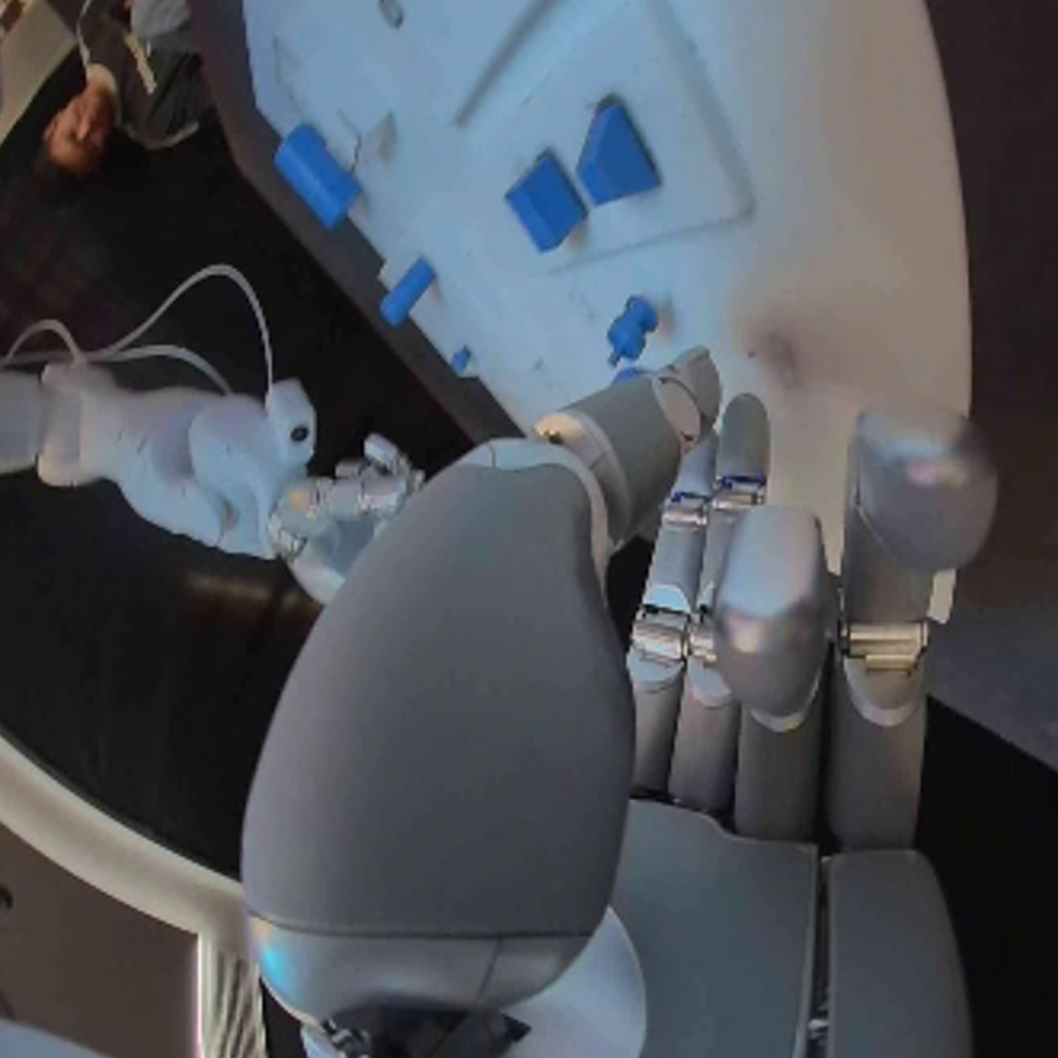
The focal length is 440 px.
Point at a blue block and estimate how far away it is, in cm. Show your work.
Location: (544, 199)
Opposite edges: (528, 175), (566, 234)
Size in the image = sqrt((566 - 528)^2 + (234 - 175)^2) = 70 px
True size ≈ 2.0 cm
Depth = focal length * true size / size in the image = 440 * 2.0 / 70 = 12.6 cm
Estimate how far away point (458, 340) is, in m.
0.337
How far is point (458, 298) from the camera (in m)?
0.274
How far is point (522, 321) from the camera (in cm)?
25.6
